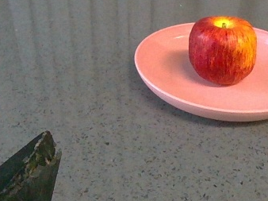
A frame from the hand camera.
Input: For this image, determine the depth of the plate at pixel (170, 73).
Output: around 35.2 centimeters
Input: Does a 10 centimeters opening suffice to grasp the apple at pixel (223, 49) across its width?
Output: yes
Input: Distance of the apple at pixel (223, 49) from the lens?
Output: around 29.5 centimeters
